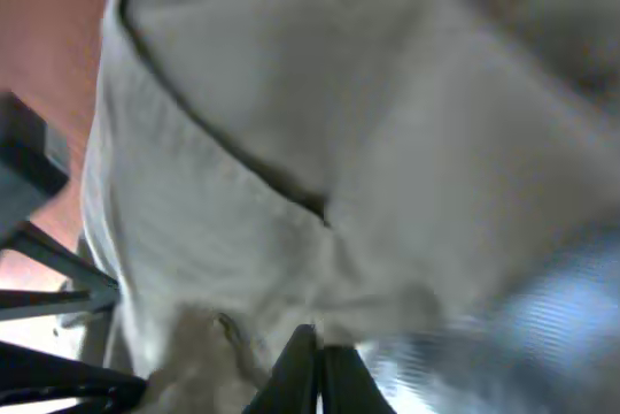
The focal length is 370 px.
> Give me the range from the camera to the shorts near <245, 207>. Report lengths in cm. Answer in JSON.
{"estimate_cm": 18.7}
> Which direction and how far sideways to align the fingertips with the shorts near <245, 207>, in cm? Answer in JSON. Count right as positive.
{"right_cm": -3.8}
